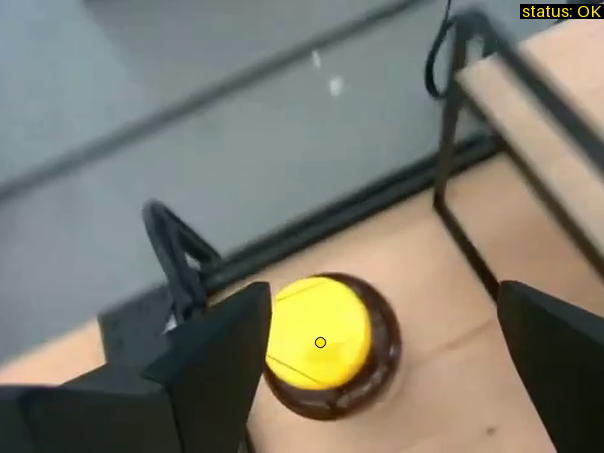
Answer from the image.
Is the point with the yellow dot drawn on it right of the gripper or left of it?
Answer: left
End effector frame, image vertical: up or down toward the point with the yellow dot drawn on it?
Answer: down
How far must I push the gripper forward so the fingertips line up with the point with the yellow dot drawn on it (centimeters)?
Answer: around 4.1 cm
